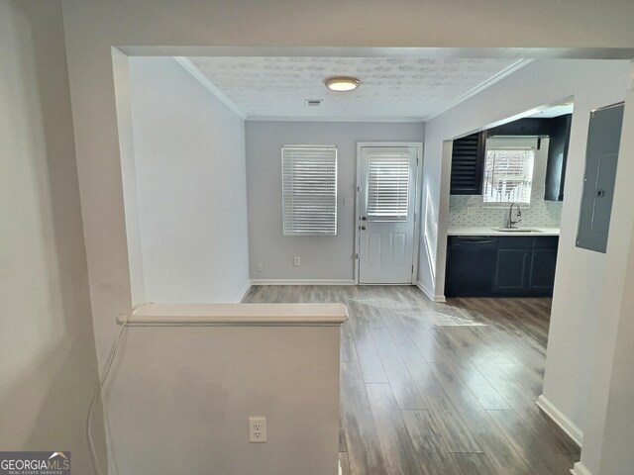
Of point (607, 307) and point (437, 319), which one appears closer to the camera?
point (607, 307)

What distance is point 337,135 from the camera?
4.39 m

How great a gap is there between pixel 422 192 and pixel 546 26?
3373 mm

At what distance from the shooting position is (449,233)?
12.9 ft

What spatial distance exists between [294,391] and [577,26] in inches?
73.4

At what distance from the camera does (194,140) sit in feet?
7.97

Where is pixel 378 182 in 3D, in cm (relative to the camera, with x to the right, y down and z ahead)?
(92, -82, 446)

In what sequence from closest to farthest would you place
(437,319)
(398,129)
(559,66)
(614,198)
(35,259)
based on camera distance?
(35,259) < (614,198) < (559,66) < (437,319) < (398,129)

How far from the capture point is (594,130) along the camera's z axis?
167 cm

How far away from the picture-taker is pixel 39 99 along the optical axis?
3.53ft

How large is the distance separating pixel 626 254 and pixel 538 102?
132cm

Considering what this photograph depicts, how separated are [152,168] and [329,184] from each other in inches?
116

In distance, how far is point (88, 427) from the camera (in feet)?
4.33

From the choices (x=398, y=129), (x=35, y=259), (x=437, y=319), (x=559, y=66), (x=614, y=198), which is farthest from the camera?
(x=398, y=129)

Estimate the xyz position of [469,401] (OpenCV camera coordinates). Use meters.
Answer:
(1.08, 1.16, 2.12)

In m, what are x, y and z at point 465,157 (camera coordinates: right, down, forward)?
(2.01, -1.08, 4.09)

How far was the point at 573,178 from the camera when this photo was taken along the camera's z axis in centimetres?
185

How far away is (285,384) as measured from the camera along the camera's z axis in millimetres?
1346

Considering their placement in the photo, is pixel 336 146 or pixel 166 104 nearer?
pixel 166 104

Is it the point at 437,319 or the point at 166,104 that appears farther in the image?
the point at 437,319

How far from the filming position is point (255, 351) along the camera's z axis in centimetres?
132

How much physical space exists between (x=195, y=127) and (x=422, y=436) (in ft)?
9.01

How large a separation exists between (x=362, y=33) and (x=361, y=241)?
359 cm
